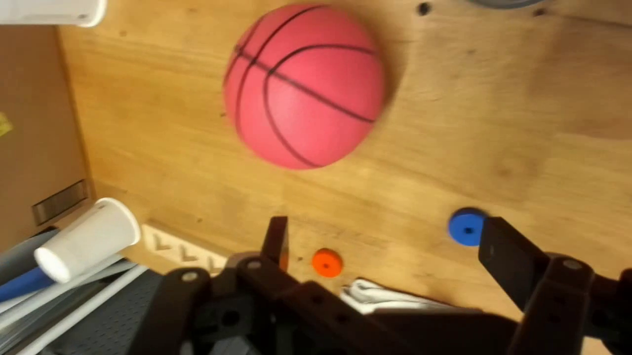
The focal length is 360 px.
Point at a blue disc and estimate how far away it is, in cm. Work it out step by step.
Location: (467, 227)
Edge pixels: (460, 244), (470, 207)
Size in pixels = √((470 − 460)² + (244 − 207)²) = 38 px
Physical size ≈ 3.7 cm
Depth = focal length × physical size ÷ size in pixels = 360 × 3.7 ÷ 38 = 35.1 cm
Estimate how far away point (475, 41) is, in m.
0.270
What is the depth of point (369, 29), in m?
0.297
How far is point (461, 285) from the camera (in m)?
0.379
